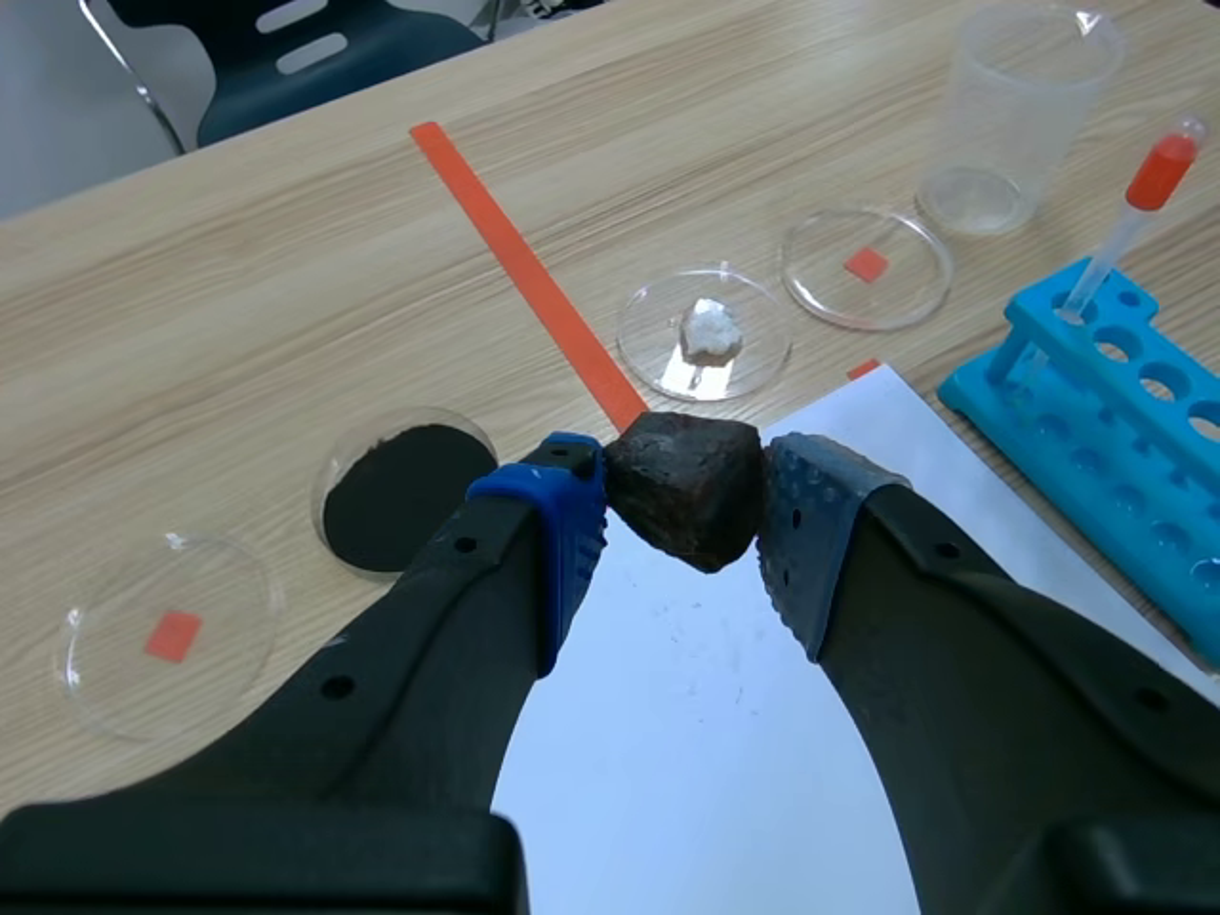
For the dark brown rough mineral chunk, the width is three centimetres.
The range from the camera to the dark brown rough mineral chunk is thirteen centimetres.
